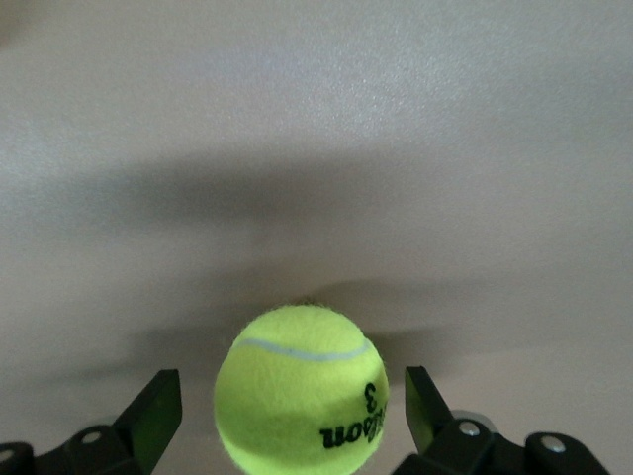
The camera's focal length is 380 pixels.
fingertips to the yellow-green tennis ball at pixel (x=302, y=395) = 4 cm
